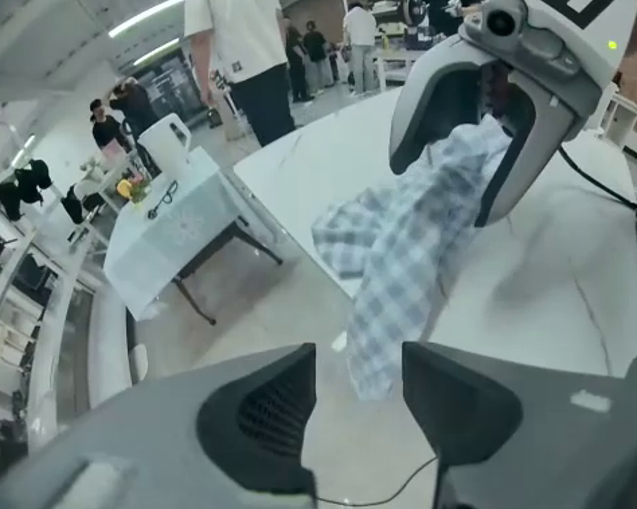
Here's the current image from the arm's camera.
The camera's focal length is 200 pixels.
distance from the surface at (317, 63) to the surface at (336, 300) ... 4.814 metres
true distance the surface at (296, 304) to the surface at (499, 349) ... 1.005 metres
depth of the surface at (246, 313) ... 1.126 metres
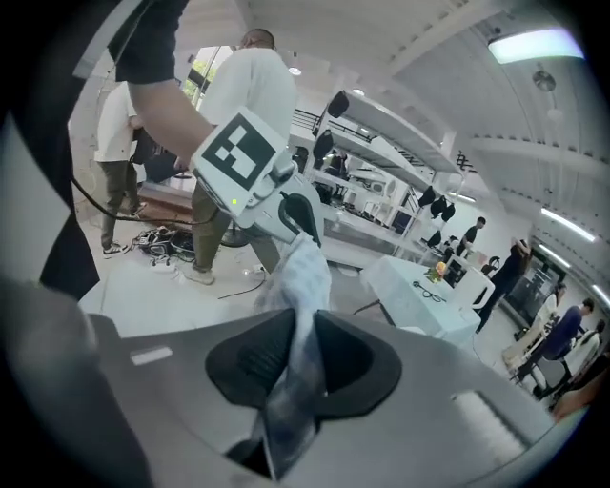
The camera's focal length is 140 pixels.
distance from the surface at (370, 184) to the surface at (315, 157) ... 0.676 metres
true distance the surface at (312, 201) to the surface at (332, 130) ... 1.316 metres
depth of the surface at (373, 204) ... 4.707 metres
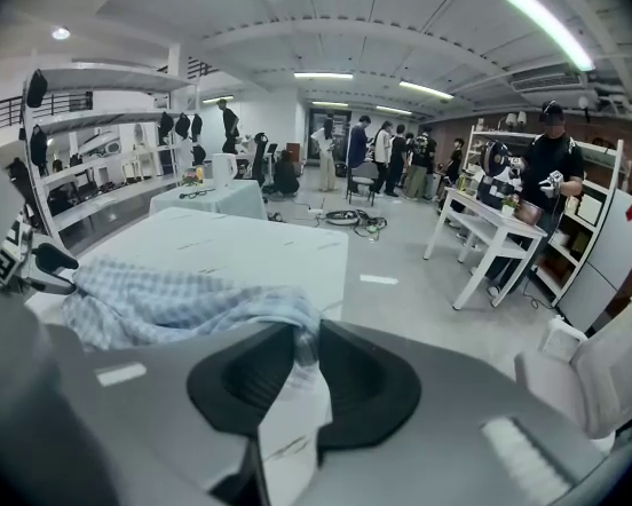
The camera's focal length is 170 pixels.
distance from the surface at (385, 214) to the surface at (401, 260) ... 1.268 metres
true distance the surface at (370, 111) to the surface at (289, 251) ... 6.245 metres
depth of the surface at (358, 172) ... 2.742 metres
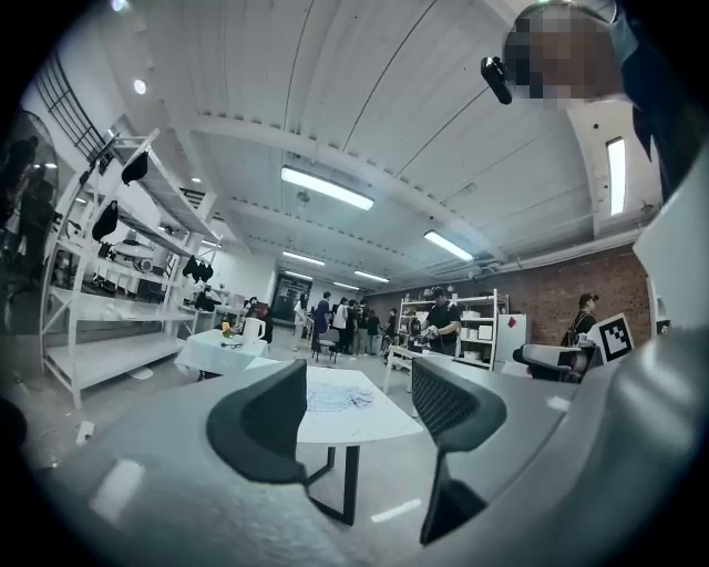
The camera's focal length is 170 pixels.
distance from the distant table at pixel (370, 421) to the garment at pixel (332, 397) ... 0.192 metres
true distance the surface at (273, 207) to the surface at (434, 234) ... 3.095 metres
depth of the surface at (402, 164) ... 1.752 metres
